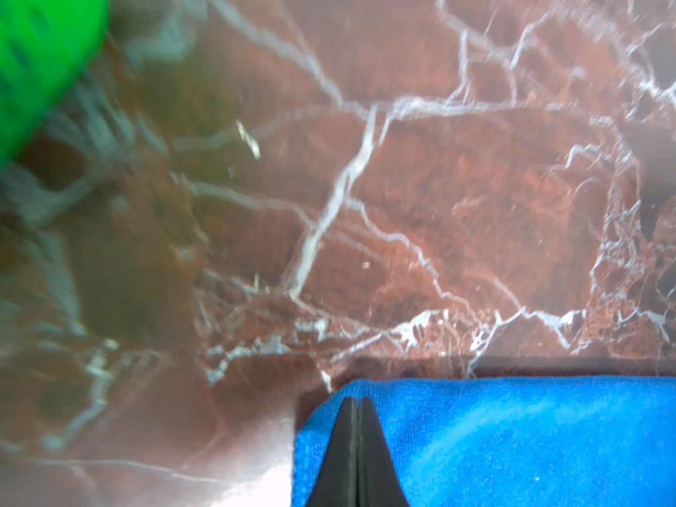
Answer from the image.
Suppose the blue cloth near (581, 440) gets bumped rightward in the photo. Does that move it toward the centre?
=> no
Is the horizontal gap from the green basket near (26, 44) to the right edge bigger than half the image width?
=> yes
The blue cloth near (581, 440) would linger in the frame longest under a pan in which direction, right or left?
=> right
